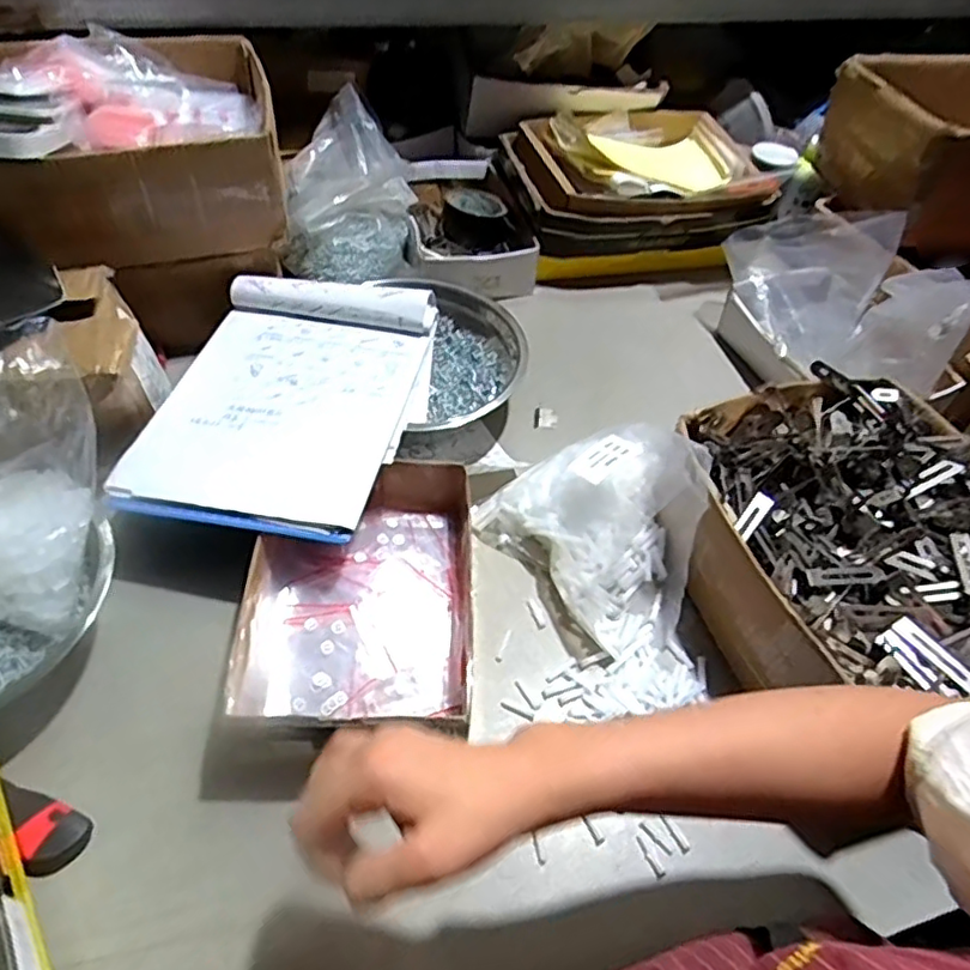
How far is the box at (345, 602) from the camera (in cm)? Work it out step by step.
Edges: (396, 461), (394, 719)
Real size: about 22.1 cm
Apparent size = sqrt((396 - 394)^2 + (719 - 461)^2) = 258 px
Focal length: about 710 px
Depth = focal length * real size / apparent size = 710 * 22.1 / 258 = 60.8 cm
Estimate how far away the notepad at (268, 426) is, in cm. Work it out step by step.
Edges: (110, 504), (429, 290)
Real size: about 36.8 cm
Apparent size = sqrt((429 - 110)^2 + (504 - 290)^2) = 384 px
Depth = focal length * real size / apparent size = 710 * 36.8 / 384 = 68.0 cm
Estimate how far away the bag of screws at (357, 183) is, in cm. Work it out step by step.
Edges: (350, 83), (345, 281)
Real size: about 25.3 cm
Apparent size = sqrt((350 - 345)^2 + (281 - 83)^2) = 198 px
Depth = focal length * real size / apparent size = 710 * 25.3 / 198 = 90.7 cm
